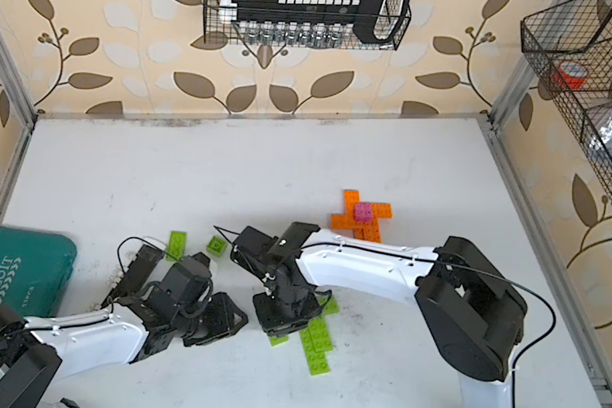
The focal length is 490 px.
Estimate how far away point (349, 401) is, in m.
0.823
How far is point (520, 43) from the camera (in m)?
0.892
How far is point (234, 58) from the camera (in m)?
1.133
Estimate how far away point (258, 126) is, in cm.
121.8
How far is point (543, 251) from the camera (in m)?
1.030
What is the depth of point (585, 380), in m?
0.835
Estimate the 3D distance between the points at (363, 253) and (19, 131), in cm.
99.0
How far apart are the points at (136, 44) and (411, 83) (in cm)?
65.7
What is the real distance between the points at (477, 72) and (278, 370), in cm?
82.2
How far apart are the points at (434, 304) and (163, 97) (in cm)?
88.0
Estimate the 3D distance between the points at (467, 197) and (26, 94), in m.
1.062
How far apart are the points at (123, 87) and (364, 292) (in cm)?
81.2
